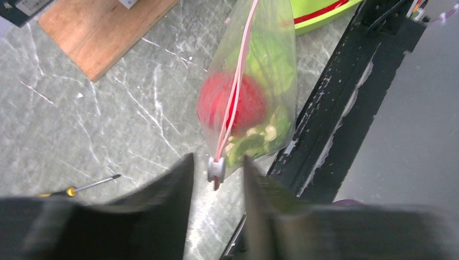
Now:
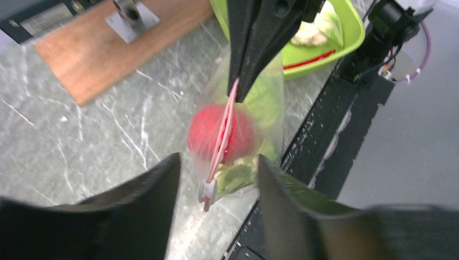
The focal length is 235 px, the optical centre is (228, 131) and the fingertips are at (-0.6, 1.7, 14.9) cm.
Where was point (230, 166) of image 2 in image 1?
[242, 137]
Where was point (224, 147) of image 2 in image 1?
[233, 120]
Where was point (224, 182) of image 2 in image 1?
[237, 154]
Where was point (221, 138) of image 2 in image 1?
[229, 112]
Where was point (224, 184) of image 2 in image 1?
[236, 157]
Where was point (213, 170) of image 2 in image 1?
[221, 147]
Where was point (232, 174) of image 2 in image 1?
[244, 145]
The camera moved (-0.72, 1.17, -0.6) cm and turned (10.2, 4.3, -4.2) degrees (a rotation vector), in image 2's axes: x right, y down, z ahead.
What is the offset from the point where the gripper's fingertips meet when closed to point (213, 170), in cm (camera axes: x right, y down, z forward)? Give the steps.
In image 1: (221, 147)
Lens distortion: small
Corrected for the turn = (221, 147) rotated by (-10.2, -4.3, 4.2) degrees = (200, 189)
Disparity in y = 189 − 170 = 19 px
Pixels from centre = 189 − 131 = 58 px
Depth = (focal length × move down − pixels from centre × move ahead) / disparity = (235 × 1.17 − 58 × (-0.6)) / 19 = (274.95 − (-34.8)) / 19 = 309.75 / 19 = 16.3 cm
Right of the camera = (x − centre x) × depth / focal length = (213 − 228) × 16.3 / 235 = -1.0 cm
Down from the camera = (y − centre y) × depth / focal length = (170 − 131) × 16.3 / 235 = 2.7 cm
From the fingertips = (right, down, depth) − fingertips = (-1.0, 2.7, 16.3) − (-0.6, 1.7, 14.9) = (-0.4, 1.0, 1.4) cm
Between the fingers? maybe
